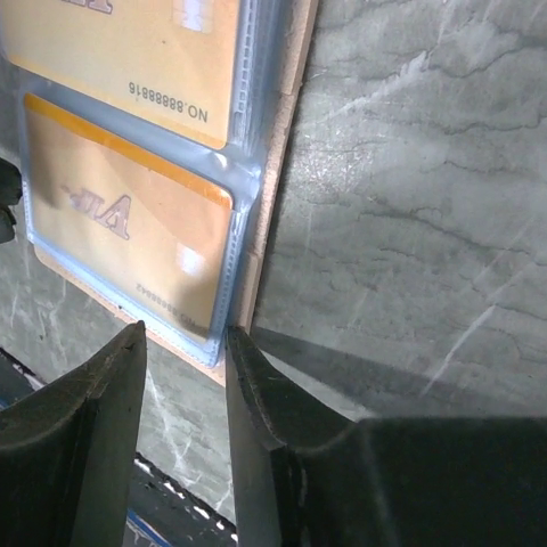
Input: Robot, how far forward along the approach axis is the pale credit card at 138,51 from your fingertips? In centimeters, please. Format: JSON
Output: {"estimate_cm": 2.9}
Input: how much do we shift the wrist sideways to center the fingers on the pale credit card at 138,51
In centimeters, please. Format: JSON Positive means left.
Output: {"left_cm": 0.9}
